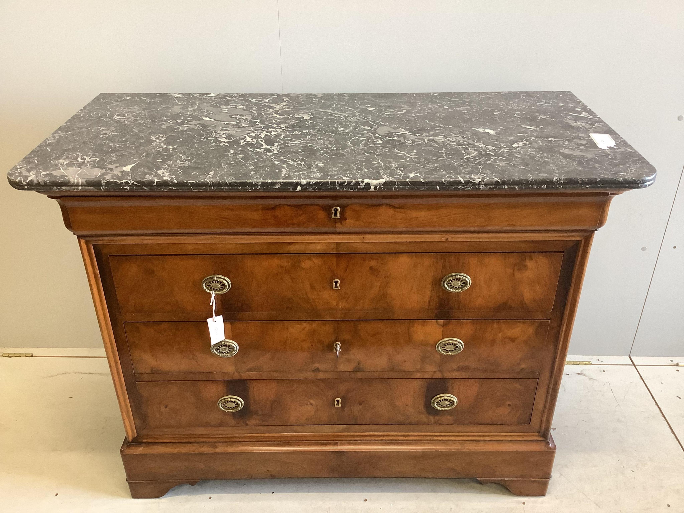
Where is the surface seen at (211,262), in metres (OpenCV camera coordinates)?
(-0.31, 0.01, 1.31)

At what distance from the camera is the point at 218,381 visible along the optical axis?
1.49 m

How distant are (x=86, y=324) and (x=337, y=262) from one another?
4.30ft

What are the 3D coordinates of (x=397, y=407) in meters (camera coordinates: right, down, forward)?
(0.15, 0.42, 1.54)

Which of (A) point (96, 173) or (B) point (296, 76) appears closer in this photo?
(A) point (96, 173)

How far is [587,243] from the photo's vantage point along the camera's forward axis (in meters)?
1.30

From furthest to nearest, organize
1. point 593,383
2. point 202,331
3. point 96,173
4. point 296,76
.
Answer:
point 593,383 > point 296,76 > point 202,331 > point 96,173

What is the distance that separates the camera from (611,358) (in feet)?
7.10

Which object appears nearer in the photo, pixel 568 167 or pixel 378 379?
pixel 568 167

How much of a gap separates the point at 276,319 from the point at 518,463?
82 centimetres

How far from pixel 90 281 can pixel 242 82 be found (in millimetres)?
795

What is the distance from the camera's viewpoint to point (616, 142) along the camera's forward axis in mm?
1327

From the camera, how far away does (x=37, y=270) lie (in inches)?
80.2

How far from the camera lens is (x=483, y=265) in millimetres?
1318

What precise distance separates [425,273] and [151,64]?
1.09 meters

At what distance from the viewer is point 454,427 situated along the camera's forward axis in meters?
1.57

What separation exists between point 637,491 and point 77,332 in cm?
203

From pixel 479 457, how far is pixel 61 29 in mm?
1770

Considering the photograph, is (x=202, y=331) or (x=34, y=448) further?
(x=34, y=448)

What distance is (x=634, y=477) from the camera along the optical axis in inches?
67.1

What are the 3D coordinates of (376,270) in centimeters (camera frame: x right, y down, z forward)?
(8, 3, 133)

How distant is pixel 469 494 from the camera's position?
1.66 metres

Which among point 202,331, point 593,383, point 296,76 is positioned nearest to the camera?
point 202,331
